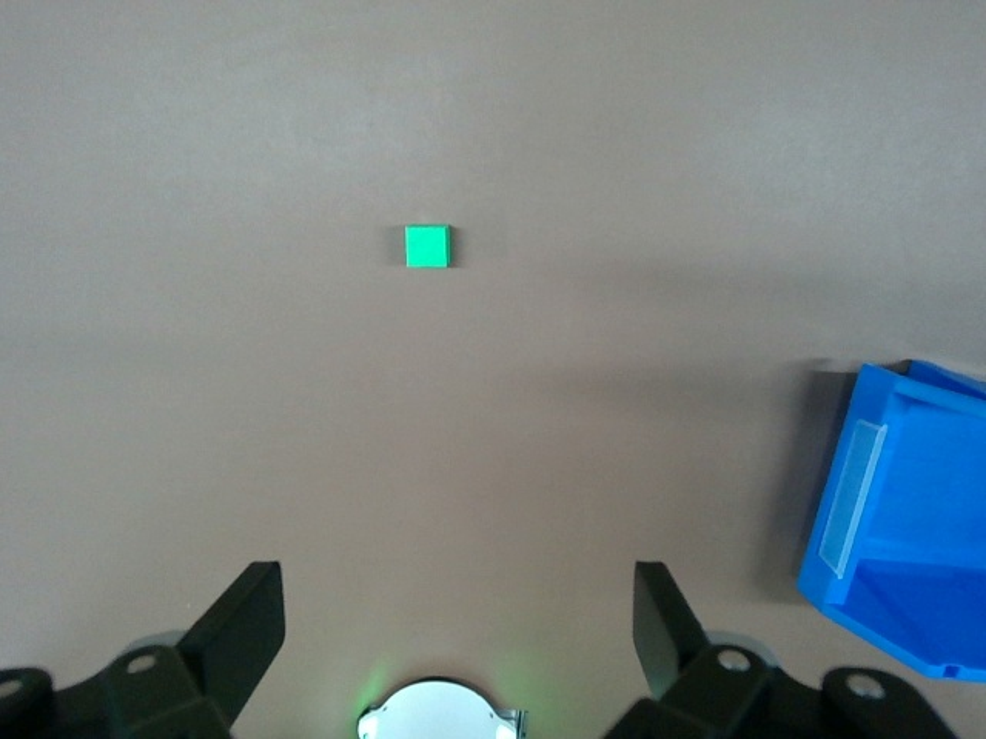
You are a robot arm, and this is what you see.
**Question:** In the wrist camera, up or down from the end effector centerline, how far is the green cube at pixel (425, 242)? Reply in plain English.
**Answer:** 14.5cm up.

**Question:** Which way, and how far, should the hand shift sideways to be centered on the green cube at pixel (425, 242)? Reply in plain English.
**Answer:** About 5.1cm left.

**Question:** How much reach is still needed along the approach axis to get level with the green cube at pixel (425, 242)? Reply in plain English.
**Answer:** Roughly 36.0cm ahead of the tips.

